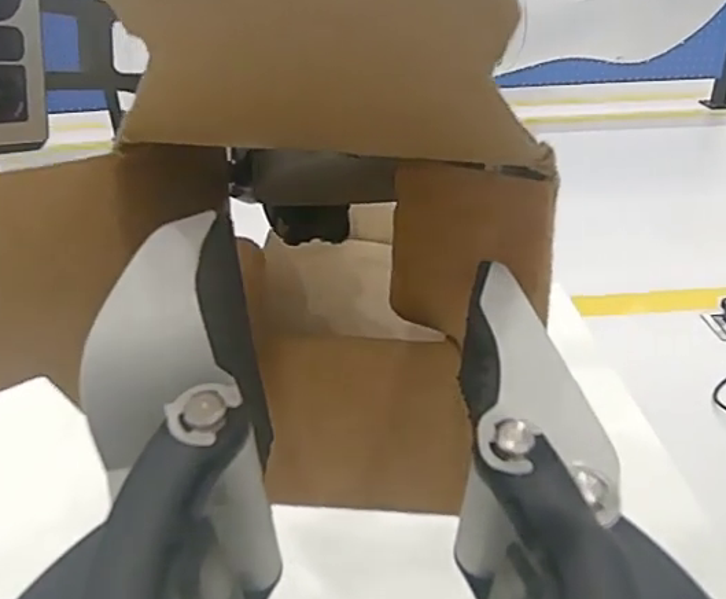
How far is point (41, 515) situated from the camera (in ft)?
1.484

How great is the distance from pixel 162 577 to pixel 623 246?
2159 millimetres

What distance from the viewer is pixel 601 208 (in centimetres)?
227.7

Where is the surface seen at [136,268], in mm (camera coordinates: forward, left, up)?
(109, 37, 5)

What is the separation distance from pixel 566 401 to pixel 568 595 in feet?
0.108

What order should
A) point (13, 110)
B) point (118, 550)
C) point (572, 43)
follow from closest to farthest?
point (118, 550), point (13, 110), point (572, 43)

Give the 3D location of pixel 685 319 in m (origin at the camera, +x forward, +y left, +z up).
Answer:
(1.684, -0.836, -0.052)

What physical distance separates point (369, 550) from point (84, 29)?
0.342 m

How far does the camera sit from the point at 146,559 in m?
0.073

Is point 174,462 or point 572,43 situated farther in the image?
point 572,43

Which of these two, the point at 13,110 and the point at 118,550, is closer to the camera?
the point at 118,550

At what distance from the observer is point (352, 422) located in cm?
14.3

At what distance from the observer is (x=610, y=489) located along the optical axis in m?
0.084

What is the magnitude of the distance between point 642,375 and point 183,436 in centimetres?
158.8

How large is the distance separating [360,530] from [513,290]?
36.4cm

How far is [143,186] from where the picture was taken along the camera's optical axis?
0.391ft

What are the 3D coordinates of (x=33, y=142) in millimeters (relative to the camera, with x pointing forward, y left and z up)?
(199, 101, 48)

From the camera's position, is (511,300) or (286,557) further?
(286,557)

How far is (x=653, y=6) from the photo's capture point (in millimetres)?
386

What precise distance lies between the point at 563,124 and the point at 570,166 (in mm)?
530

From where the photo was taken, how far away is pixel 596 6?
0.374 meters

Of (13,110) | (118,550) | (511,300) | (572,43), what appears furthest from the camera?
(572,43)

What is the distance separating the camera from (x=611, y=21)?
1.267 feet
